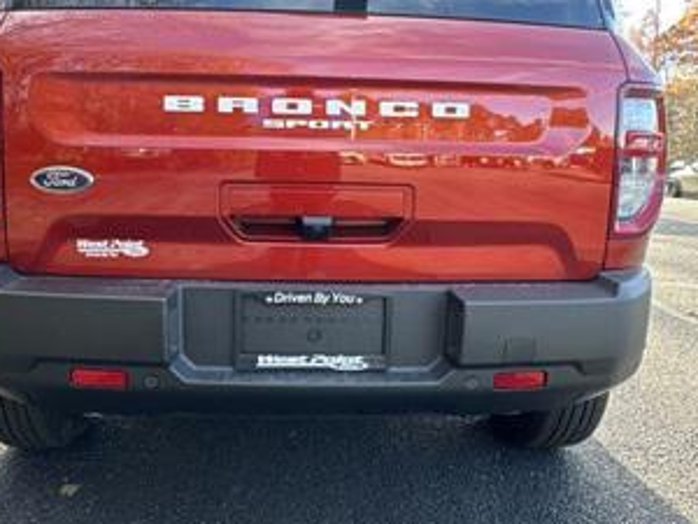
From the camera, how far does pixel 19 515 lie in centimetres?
235

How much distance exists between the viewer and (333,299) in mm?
1938

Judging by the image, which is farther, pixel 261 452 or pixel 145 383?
pixel 261 452

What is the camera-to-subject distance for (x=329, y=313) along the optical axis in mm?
1942

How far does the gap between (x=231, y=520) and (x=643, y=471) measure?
1.65 metres

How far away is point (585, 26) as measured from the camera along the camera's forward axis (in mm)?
2134

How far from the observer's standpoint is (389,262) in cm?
198

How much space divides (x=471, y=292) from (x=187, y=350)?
0.79m

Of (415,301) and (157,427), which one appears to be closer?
(415,301)

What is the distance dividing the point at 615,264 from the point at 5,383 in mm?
1758

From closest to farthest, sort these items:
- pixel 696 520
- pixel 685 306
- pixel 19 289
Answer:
pixel 19 289 → pixel 696 520 → pixel 685 306

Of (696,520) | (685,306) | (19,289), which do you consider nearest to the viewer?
(19,289)

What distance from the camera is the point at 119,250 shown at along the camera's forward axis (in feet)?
6.23

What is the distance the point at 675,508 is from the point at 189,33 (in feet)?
7.62

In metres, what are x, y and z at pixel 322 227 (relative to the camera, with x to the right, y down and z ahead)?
(-0.08, -0.10, 1.93)

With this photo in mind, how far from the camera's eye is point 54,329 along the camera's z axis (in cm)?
184

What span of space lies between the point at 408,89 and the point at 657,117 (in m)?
0.78

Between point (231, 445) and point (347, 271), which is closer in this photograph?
point (347, 271)

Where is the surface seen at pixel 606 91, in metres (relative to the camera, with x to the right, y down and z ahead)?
(0.72, -0.48, 2.01)

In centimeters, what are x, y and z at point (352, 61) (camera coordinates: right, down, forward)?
(1, -54, 188)

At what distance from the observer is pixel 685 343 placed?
4.90 meters

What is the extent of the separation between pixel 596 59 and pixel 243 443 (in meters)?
1.95

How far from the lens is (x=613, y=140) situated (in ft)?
6.65
